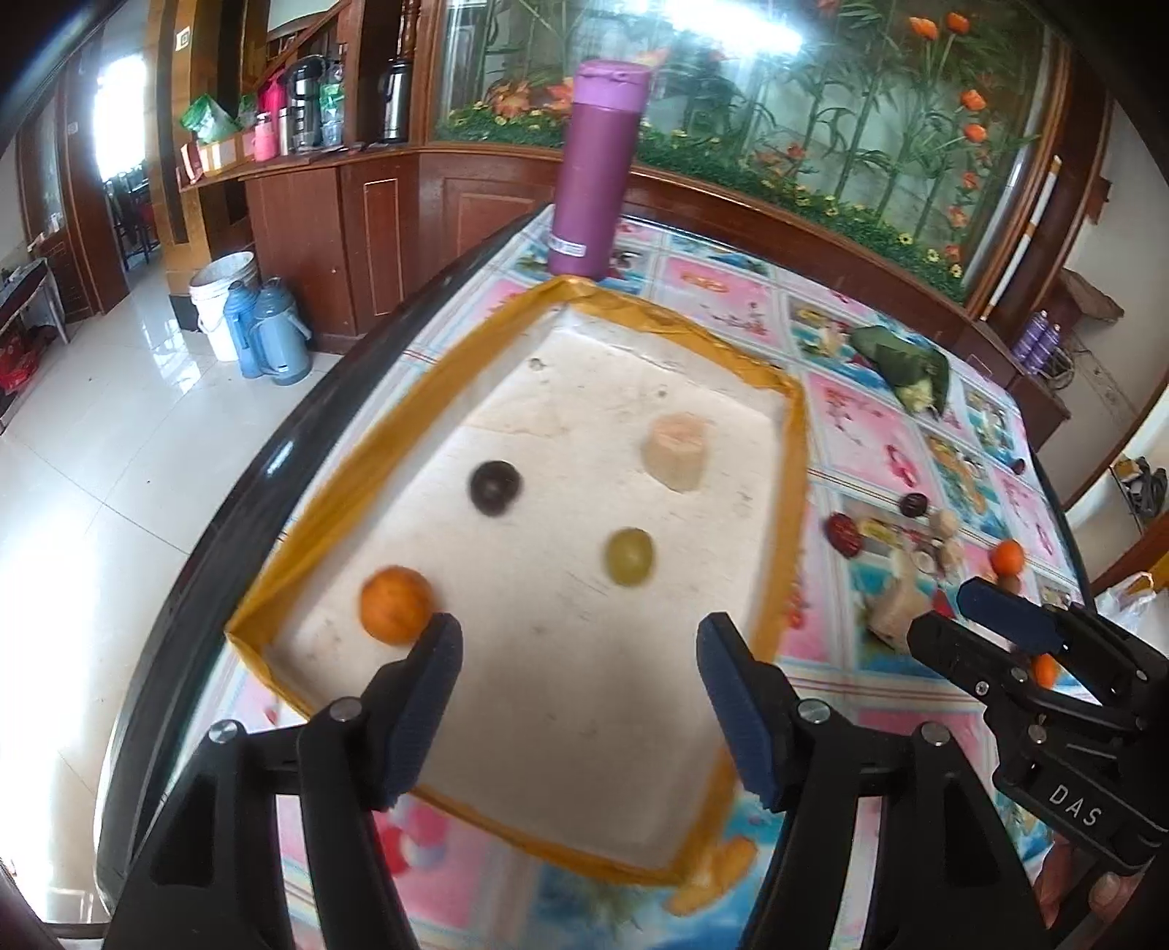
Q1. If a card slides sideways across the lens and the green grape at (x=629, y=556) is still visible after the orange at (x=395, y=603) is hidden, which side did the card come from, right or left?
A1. Left

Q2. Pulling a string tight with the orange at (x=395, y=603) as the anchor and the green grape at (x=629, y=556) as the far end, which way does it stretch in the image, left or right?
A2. Right

